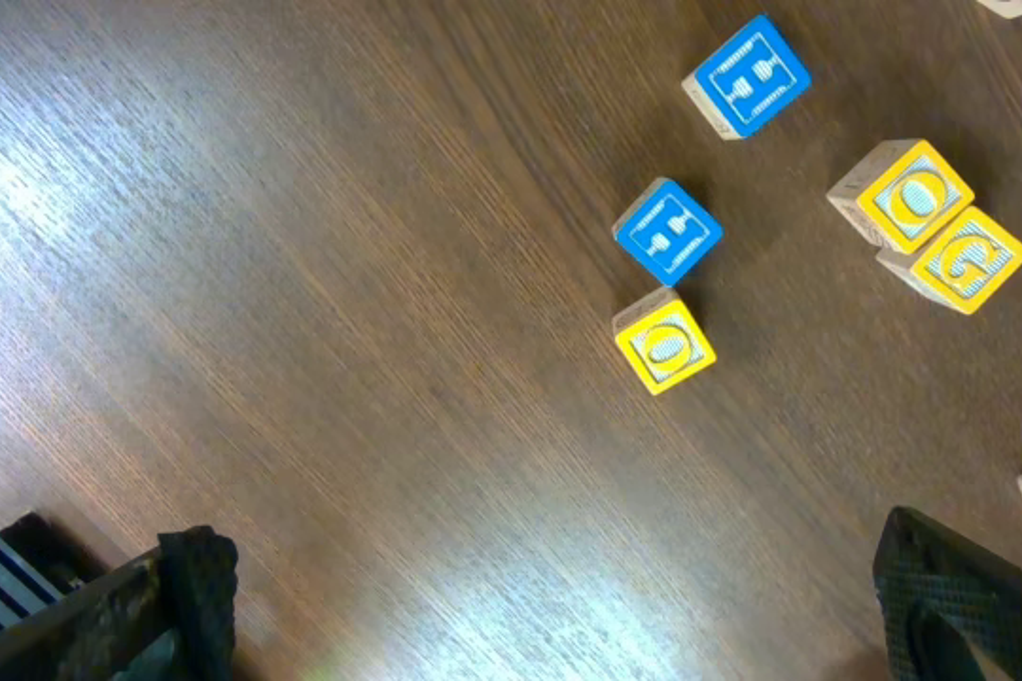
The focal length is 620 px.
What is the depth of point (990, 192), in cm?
25.0
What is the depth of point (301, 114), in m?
0.263
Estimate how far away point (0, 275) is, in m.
0.295
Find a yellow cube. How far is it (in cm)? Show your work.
Location: (655, 330)
Opposite edges: (628, 361), (694, 320)
Size in the image = √((694 − 628)² + (361 − 320)²) = 78 px
True size ≈ 3.1 cm
Distance = focal length × true size / size in the image = 620 × 3.1 / 78 = 24.6 cm
